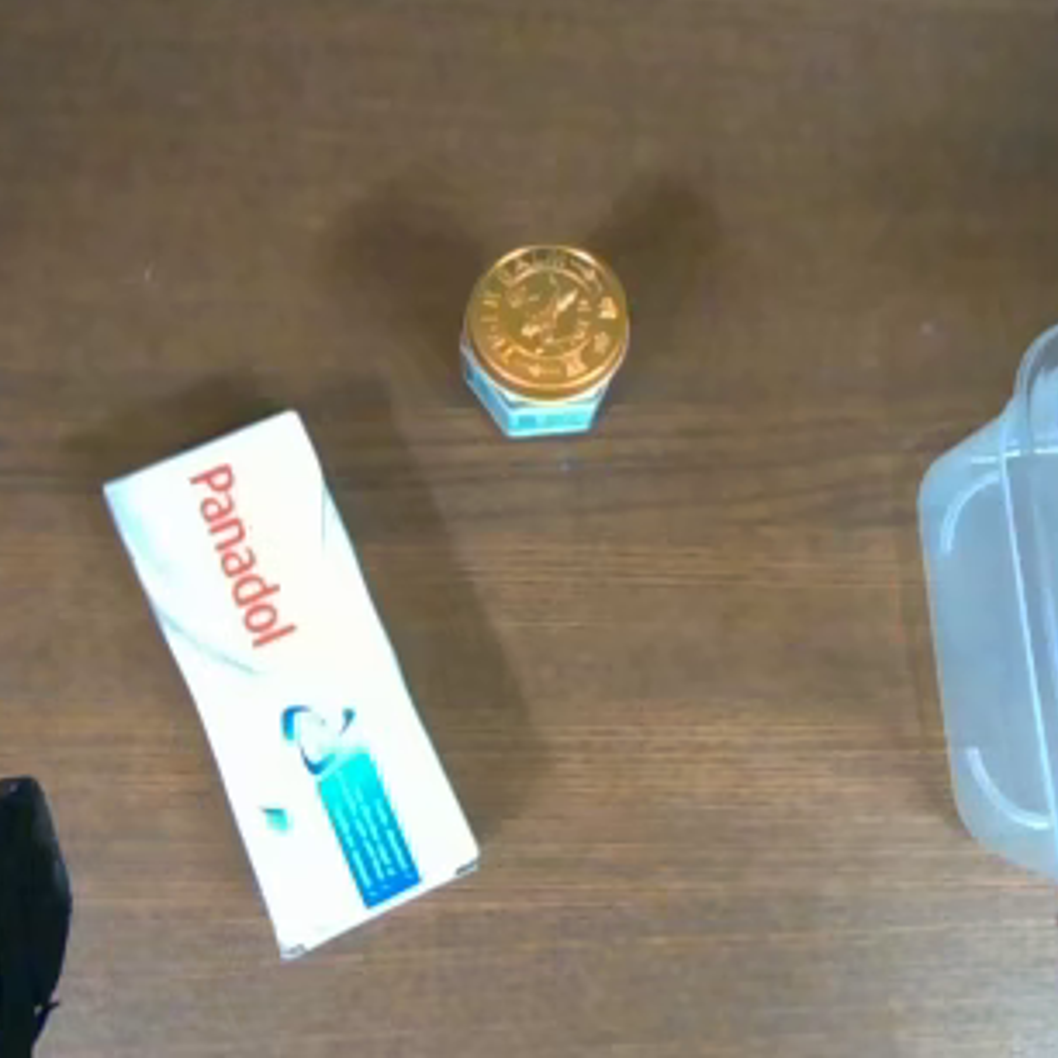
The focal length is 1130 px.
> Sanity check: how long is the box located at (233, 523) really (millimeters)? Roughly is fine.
119 mm.
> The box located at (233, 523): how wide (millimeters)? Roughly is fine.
46 mm.
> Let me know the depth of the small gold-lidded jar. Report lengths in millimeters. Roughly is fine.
274 mm.
